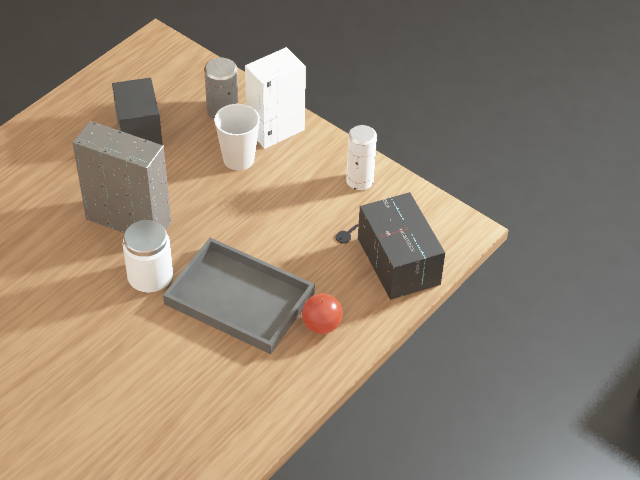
[request] Estimate the camera's range to the box @ x=121, y=178. Reply in plain English.
[reply] The box @ x=121, y=178 appears at a camera distance of 7.8 ft.
[request] Estimate the real-world distance between pixel x=401, y=130 and the box @ x=121, y=178. Reply in plain English.
[reply] The box @ x=121, y=178 lies at a distance from pixel x=401, y=130 of about 5.7 ft.
[request] what depth is the can @ x=220, y=85 at
Reply in plain English.
[reply] Looking through the camera, the can @ x=220, y=85 is about 8.6 ft away.
[request] What's the distance to pixel x=142, y=207 from the camera position? Reply in plain English.
[reply] Pixel x=142, y=207 sits 7.9 ft from the camera.
